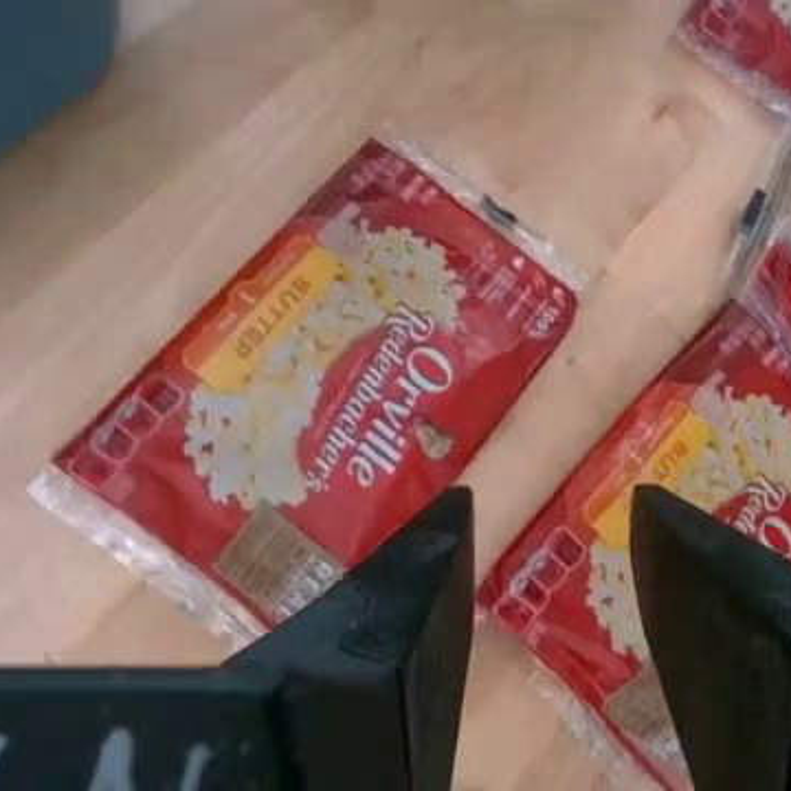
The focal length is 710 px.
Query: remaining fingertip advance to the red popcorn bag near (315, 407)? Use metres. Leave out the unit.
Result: 0.126
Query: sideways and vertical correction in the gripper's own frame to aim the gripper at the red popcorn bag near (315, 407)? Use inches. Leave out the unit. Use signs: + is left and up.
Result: 2.7, -1.1
